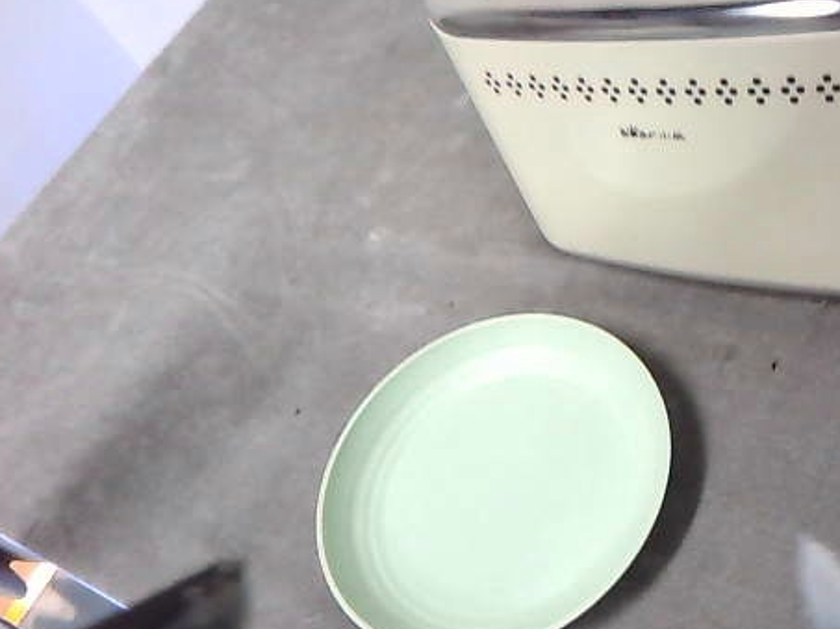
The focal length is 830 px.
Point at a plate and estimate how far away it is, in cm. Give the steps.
Pixel: (496, 475)
Edges: (356, 624), (629, 351)
Apparent span = sqrt((629 - 356)**2 + (624 - 351)**2) = 386 px
Actual span ~ 19.5 cm
Depth = focal length * actual span / apparent span = 830 * 19.5 / 386 = 41.9 cm
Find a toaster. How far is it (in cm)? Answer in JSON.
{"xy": [768, 130], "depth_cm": 34.2}
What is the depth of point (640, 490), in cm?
40.6
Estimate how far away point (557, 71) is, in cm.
36.5
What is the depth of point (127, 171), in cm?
78.2
